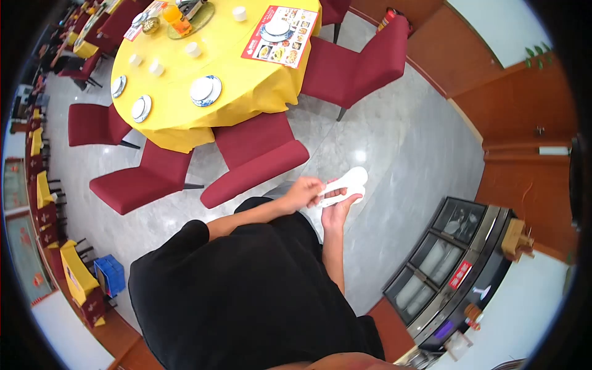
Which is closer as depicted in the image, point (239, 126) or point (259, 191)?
point (239, 126)

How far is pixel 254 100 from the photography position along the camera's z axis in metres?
0.82

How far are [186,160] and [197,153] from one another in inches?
17.11

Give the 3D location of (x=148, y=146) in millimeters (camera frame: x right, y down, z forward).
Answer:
(-989, -245, 993)

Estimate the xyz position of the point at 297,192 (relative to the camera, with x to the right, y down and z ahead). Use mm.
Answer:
(8, 23, 441)

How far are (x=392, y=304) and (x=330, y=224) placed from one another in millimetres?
1656

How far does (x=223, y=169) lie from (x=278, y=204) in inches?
45.94

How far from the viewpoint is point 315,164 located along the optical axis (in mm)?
1523

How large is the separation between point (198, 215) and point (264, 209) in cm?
141.4

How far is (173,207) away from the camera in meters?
1.53

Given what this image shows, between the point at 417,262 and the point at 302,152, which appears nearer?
the point at 302,152

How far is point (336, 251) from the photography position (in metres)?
0.46

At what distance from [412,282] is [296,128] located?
1.72 metres

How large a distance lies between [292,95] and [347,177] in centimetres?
75.0

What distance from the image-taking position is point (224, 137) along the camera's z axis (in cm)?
101.3

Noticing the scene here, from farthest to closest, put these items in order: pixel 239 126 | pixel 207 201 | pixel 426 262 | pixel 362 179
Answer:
pixel 426 262 → pixel 239 126 → pixel 207 201 → pixel 362 179

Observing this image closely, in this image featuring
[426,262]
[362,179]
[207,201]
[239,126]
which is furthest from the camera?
[426,262]

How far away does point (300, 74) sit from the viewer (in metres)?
0.93

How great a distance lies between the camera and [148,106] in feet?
2.36

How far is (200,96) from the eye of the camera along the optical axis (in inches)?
28.06

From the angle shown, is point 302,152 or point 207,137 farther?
point 207,137

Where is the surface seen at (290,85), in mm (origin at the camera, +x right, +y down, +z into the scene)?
(-22, -517, 914)

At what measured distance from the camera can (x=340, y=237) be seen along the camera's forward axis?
46.5 centimetres
